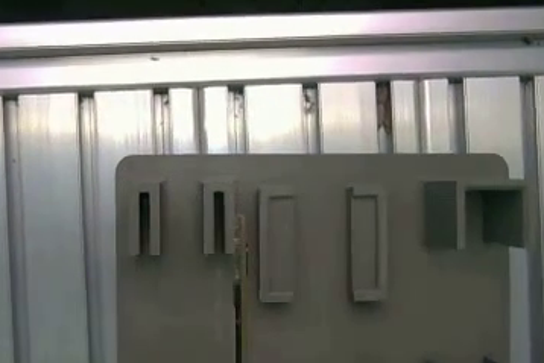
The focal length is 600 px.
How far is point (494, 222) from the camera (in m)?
0.31
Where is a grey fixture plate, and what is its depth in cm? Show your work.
Location: (354, 306)
Edges: (117, 323), (508, 323)
Apparent span = 508 - 117 = 391 px
Actual span: about 20.6 cm
Distance from the camera = focal length * actual span / apparent span = 600 * 20.6 / 391 = 31.6 cm
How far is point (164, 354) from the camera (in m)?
0.31
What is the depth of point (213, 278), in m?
0.31
